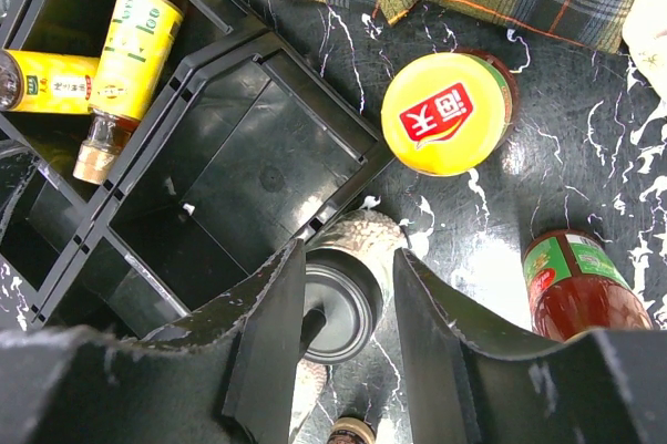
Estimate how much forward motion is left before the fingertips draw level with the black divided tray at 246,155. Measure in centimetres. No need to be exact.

Approximately 17 centimetres.

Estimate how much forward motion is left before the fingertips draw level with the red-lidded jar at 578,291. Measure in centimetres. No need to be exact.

Approximately 2 centimetres.

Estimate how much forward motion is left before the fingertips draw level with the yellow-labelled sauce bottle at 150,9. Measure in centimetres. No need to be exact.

Approximately 21 centimetres.

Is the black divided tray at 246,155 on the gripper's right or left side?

Left.

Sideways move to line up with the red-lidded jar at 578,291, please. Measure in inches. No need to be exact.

Right: 4 inches.

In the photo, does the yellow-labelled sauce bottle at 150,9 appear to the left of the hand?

Yes.

